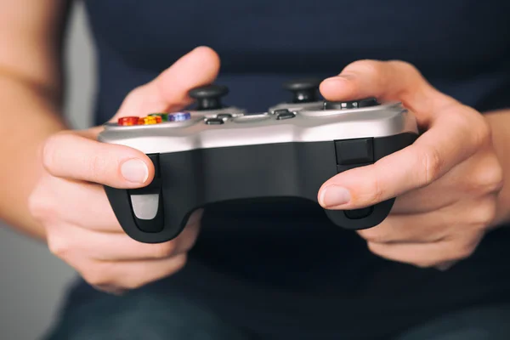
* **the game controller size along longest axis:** 0.147 m
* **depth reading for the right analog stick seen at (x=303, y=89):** 0.527 m
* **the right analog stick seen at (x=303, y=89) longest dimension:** 0.018 m
